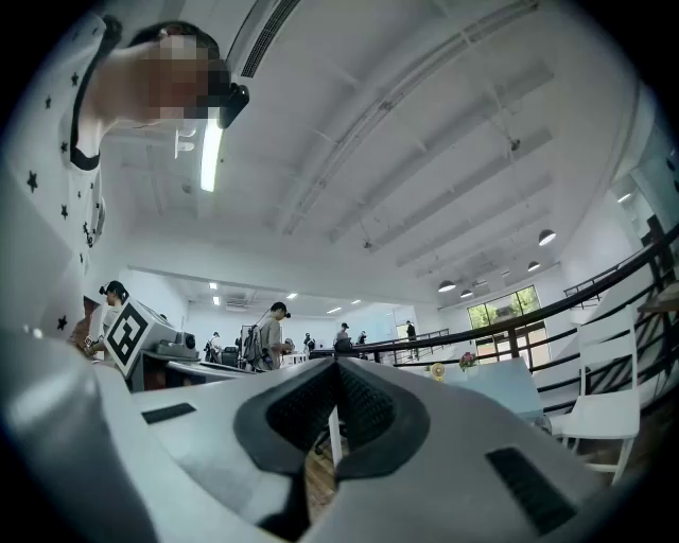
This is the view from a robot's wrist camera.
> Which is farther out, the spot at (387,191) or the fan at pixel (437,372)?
the spot at (387,191)
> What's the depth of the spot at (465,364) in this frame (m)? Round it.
roughly 0.72 m
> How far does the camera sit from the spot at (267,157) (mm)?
roughly 1849 mm
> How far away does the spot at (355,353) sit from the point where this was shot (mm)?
roughly 1682 mm
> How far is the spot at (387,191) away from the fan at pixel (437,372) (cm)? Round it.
roughly 287 cm
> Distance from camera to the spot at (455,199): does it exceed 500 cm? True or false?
false
